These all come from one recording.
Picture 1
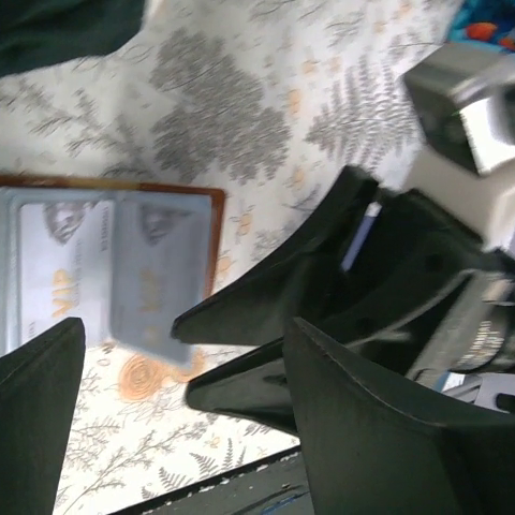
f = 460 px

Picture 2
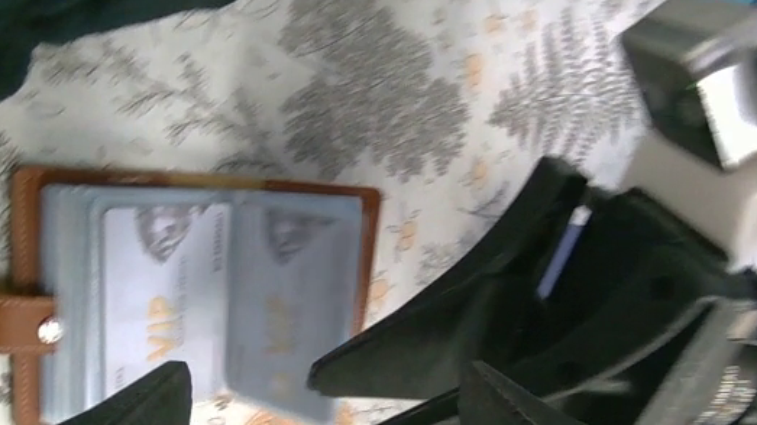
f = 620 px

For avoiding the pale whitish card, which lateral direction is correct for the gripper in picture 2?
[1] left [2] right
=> 2
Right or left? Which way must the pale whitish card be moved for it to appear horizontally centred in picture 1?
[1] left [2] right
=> 2
